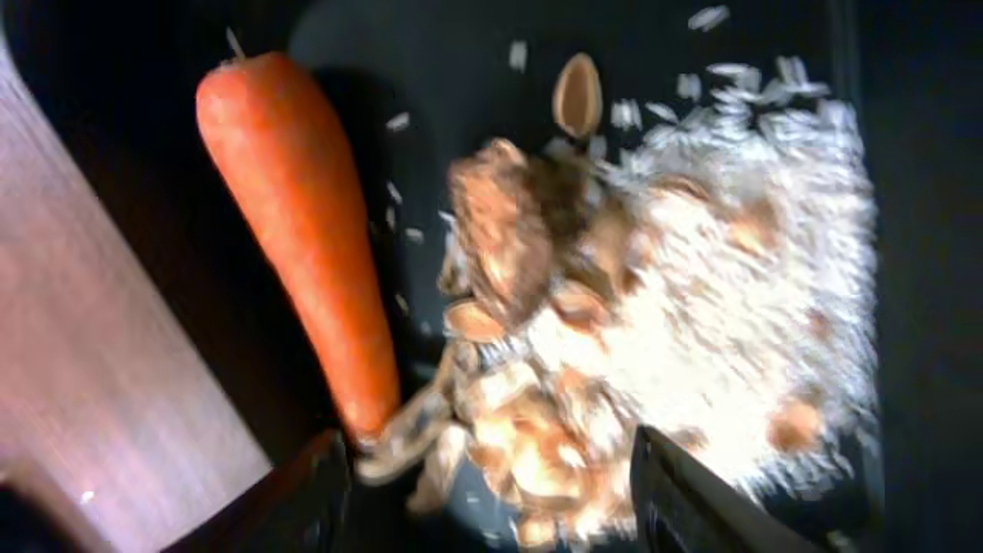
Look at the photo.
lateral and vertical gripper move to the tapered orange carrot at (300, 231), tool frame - Left 0.05 meters and up 0.03 meters
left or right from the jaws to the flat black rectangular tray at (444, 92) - Left
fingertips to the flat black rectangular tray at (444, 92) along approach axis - 0.07 meters
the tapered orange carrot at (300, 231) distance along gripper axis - 0.05 meters
